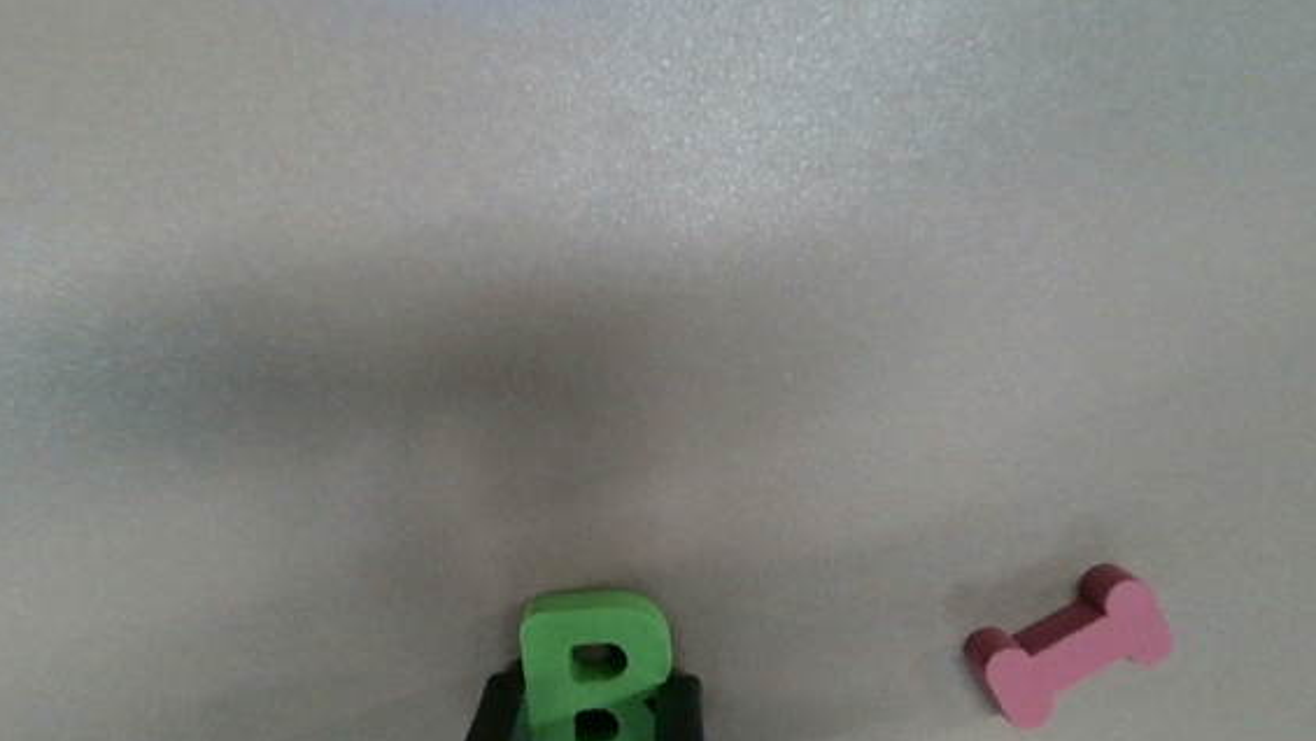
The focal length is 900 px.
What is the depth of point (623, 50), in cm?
13.8
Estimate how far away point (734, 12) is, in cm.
13.8
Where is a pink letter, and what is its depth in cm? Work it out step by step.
Pixel: (1067, 646)
Opposite edges: (983, 690), (1156, 599)
Apparent size = sqrt((1156 - 983)^2 + (690 - 599)^2) = 195 px
Actual size: about 3.3 cm
Distance = focal length * actual size / apparent size = 900 * 3.3 / 195 = 15.2 cm
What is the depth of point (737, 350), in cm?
14.7
